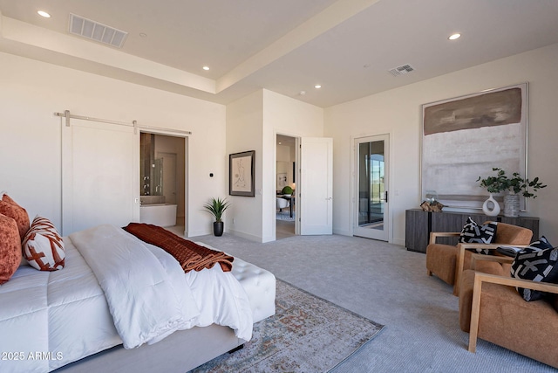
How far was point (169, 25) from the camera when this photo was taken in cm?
337

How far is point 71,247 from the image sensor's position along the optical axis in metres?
2.05

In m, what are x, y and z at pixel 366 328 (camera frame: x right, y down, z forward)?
(0.70, 1.13, 2.04)

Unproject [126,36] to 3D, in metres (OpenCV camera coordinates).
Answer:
(-2.16, -2.13, 3.62)

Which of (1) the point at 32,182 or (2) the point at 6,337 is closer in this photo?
(2) the point at 6,337

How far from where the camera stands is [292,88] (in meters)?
4.95

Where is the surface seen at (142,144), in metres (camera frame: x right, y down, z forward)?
(-4.20, -1.29, 7.84)

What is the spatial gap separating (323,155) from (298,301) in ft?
12.8

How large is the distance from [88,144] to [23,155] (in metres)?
0.80

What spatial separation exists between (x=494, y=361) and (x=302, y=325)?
1279 mm

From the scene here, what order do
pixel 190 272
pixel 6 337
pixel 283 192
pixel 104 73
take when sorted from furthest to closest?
pixel 283 192
pixel 104 73
pixel 190 272
pixel 6 337

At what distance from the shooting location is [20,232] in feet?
6.03

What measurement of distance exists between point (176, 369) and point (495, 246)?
2.91 metres

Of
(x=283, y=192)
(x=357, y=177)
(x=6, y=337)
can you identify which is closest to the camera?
(x=6, y=337)

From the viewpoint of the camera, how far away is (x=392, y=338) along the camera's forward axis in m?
1.91

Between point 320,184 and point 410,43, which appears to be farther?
point 320,184

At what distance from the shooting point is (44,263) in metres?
1.50

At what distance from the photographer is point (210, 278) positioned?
158 centimetres

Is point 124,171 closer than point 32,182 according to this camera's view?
No

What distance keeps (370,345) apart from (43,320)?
6.27 ft

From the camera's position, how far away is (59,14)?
10.3 ft

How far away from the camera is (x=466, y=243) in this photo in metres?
2.82

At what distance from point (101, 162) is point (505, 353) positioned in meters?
5.50
